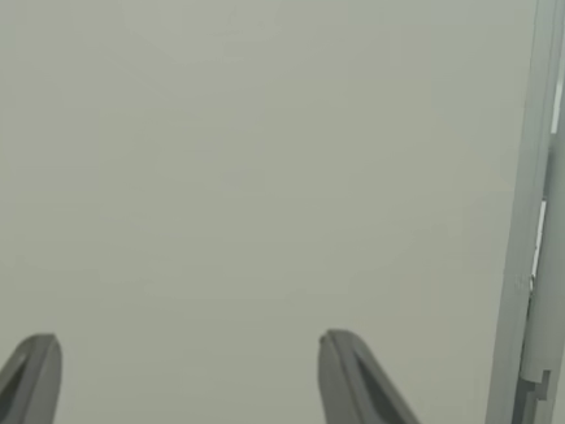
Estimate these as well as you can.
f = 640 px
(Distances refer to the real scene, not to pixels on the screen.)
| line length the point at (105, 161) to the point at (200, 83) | 13 centimeters |
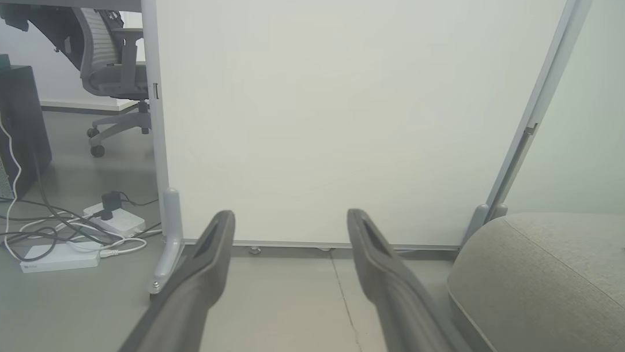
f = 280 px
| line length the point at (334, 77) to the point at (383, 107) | 15 centimeters |
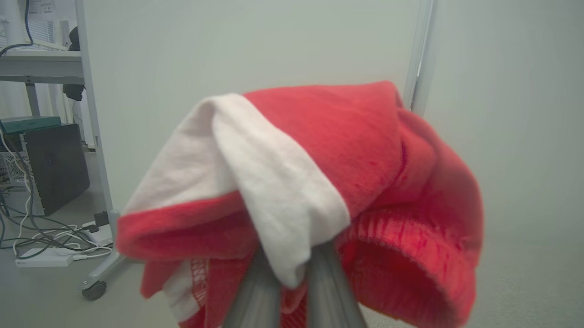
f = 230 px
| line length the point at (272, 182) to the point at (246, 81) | 65 centimeters |
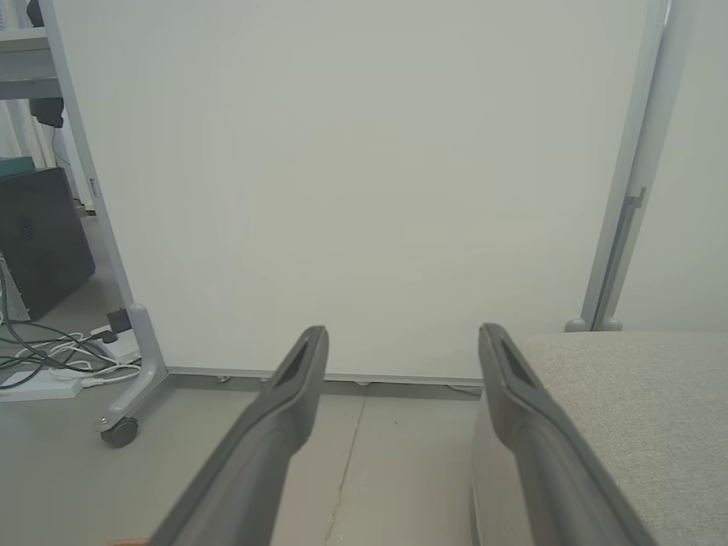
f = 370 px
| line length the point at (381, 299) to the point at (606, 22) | 59 centimeters |
